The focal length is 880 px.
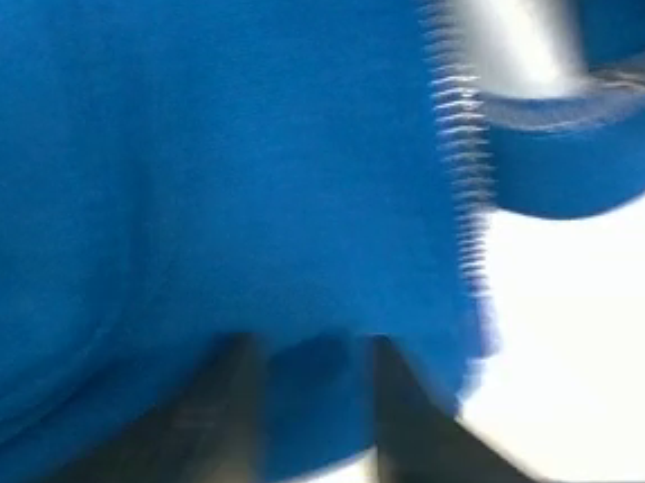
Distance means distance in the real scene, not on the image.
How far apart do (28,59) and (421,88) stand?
6.4 cm

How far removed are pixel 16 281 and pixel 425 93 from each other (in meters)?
0.08

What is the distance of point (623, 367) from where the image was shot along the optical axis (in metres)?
0.19

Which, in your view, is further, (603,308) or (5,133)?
(603,308)

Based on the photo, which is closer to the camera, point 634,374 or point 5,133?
point 5,133

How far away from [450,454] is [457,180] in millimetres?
78

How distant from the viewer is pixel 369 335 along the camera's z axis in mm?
163

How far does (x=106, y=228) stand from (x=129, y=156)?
0.01 metres

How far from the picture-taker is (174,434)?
9.9 centimetres

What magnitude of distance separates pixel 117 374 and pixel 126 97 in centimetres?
4.9

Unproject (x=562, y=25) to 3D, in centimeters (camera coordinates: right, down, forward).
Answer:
(3.9, -3.5, 14.3)

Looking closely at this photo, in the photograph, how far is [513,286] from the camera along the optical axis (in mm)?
181

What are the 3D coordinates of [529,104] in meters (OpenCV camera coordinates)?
(0.036, -0.024, 0.151)

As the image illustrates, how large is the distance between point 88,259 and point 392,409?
0.07 meters

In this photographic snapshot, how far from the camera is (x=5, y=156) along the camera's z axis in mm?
141

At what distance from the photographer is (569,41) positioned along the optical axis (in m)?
0.14

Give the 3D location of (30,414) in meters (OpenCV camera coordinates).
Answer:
(-0.050, 0.030, 0.152)

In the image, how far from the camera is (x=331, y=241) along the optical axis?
0.511 feet

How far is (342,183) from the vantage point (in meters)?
0.15

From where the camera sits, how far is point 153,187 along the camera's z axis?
0.15 m
